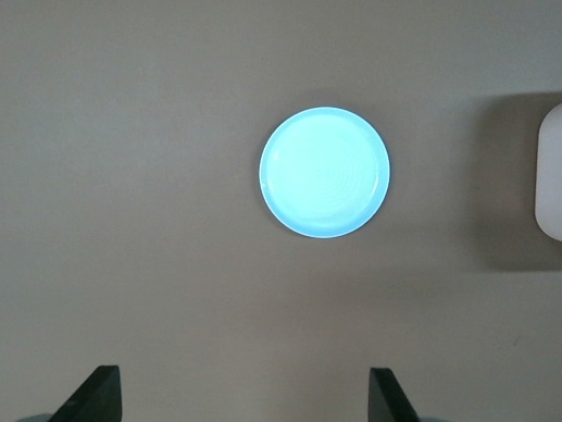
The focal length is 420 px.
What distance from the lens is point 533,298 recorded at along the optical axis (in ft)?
2.086

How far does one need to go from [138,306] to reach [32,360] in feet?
0.672

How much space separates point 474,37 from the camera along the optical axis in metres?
0.602

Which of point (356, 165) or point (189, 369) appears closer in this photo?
point (356, 165)

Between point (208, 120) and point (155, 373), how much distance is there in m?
0.406

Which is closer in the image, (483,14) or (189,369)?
(483,14)

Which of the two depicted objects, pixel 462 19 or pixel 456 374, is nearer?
pixel 462 19

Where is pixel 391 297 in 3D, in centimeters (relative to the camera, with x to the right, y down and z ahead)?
(16.8, 13.2, 63.9)

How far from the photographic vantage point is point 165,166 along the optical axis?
62.6 centimetres

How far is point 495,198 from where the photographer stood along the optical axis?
2.042 feet

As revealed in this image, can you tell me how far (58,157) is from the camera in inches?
24.68

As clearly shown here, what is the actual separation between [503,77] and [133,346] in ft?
2.239

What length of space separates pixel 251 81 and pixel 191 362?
0.440m

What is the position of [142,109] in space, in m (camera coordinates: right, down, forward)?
(-0.202, -0.148, 0.618)

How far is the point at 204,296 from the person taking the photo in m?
0.644

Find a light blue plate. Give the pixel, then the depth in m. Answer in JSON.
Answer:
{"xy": [325, 173], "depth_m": 0.618}

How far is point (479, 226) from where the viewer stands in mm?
627

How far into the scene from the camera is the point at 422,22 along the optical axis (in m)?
0.601
